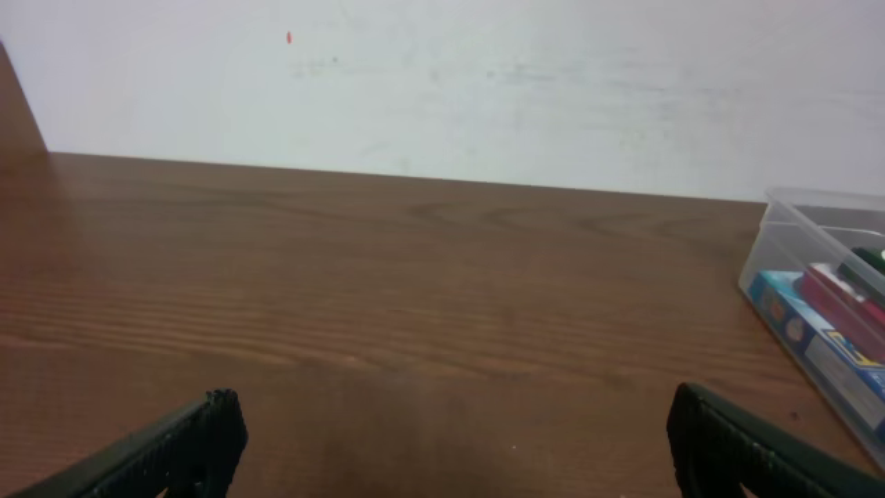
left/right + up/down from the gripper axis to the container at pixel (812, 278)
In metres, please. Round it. right by 0.30, down by 0.11
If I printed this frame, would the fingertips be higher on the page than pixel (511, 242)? no
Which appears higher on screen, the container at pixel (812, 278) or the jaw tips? the container at pixel (812, 278)
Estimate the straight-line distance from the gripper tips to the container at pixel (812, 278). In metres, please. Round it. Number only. 0.40
